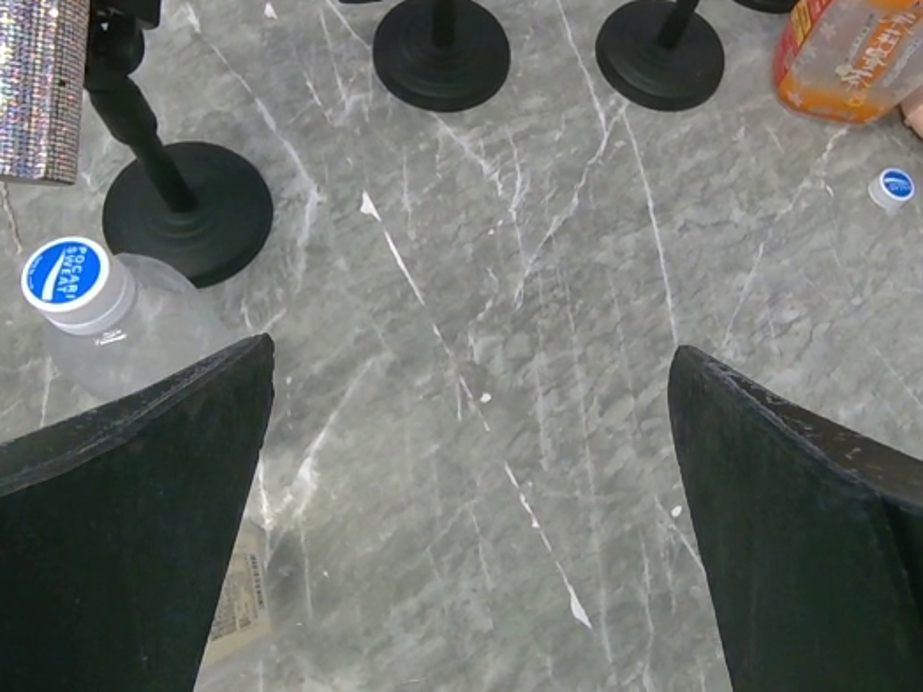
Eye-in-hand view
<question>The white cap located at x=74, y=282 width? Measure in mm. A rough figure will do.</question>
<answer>36 millimeters.</answer>
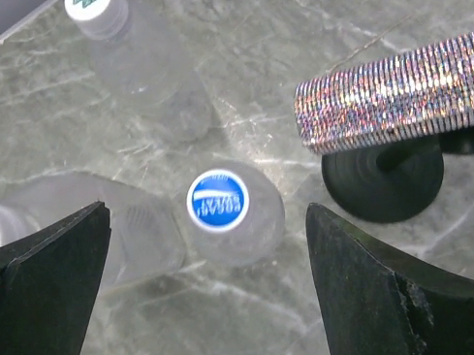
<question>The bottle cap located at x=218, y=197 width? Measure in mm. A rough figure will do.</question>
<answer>29 millimeters.</answer>
